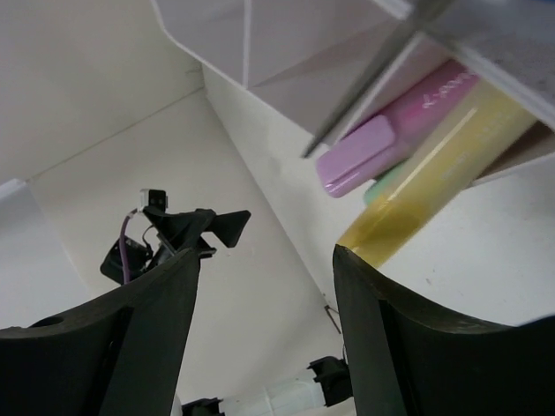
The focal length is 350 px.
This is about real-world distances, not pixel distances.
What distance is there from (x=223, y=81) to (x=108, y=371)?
2.354 feet

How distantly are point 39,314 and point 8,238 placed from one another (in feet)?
0.731

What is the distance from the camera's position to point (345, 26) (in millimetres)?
177

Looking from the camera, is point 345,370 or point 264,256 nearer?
point 345,370

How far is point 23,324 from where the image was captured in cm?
92.5

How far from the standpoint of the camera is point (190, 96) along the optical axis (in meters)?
1.009

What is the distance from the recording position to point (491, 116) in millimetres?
106

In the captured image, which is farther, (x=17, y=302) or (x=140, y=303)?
(x=17, y=302)

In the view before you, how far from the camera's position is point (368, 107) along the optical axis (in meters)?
0.136

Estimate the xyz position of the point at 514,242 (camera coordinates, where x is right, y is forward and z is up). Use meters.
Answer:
(0.157, 0.228, -0.023)

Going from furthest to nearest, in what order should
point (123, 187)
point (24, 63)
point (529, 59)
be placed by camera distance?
point (123, 187) > point (24, 63) > point (529, 59)

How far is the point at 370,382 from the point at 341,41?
16.7cm

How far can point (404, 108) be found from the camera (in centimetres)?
14.1

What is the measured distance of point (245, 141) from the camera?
2.742 feet

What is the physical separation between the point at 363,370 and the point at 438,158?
75 mm

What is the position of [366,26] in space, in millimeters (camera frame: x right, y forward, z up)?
(48, 186, 98)

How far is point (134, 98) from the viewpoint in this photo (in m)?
0.851

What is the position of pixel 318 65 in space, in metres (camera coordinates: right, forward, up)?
(0.022, 0.185, 0.076)

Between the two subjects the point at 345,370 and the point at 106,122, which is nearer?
the point at 345,370

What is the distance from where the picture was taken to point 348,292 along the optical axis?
0.119 meters

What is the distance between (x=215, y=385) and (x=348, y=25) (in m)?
1.000

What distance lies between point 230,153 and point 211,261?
1.026 feet

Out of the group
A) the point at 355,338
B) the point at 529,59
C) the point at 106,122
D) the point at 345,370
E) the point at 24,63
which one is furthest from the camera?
the point at 106,122
